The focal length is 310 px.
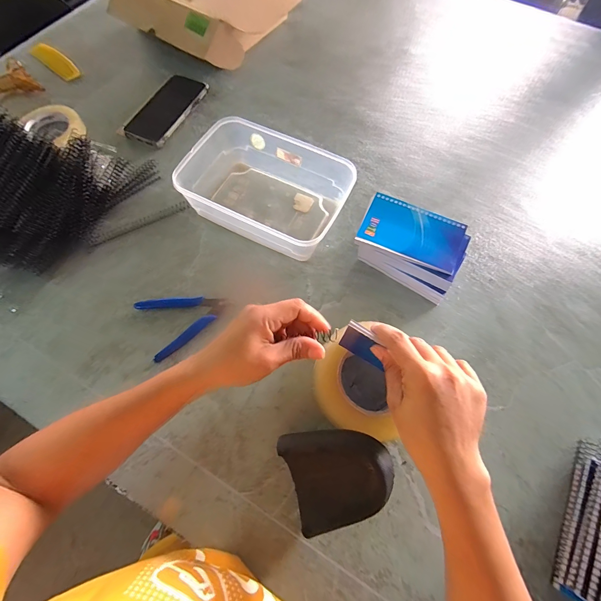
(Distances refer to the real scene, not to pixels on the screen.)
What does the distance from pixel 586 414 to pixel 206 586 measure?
458 millimetres

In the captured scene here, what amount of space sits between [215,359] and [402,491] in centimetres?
26.2

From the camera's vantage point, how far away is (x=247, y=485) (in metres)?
0.356

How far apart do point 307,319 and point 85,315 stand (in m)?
0.340

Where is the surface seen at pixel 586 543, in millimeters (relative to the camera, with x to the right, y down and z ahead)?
(281, 239, 306)

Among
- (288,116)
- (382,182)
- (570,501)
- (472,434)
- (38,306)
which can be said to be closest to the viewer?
(472,434)

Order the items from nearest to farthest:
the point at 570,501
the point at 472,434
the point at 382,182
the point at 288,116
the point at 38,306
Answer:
the point at 472,434 < the point at 570,501 < the point at 38,306 < the point at 382,182 < the point at 288,116

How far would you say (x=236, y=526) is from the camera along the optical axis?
13.35 inches

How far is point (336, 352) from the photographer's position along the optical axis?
36.2 cm

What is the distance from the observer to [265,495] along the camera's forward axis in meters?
0.353

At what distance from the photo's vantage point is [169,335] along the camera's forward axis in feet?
1.369

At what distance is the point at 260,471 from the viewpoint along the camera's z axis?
36.0cm

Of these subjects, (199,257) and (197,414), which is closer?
(197,414)

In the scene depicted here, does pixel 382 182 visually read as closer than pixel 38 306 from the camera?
No

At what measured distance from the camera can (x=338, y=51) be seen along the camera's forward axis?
68.1 centimetres

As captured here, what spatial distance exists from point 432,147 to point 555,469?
51.8 cm

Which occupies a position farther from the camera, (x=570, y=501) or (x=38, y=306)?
(x=38, y=306)

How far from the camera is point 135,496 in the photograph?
354 mm

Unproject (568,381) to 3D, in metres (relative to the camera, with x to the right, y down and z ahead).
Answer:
(0.346, 0.104, 0.401)

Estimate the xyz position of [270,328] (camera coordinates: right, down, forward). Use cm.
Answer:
(-2.6, 2.4, 27.3)

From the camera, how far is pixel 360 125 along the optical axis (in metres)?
0.590

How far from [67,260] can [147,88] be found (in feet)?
1.245

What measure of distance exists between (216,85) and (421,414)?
0.679 m
